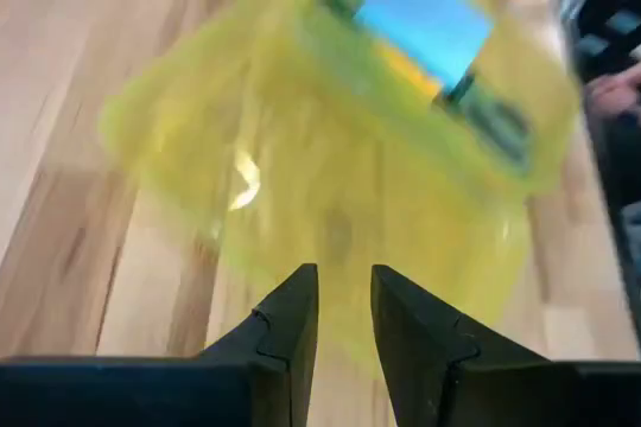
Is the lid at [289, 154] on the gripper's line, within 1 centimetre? No
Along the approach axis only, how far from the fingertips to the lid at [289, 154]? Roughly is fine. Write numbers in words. Thirteen centimetres
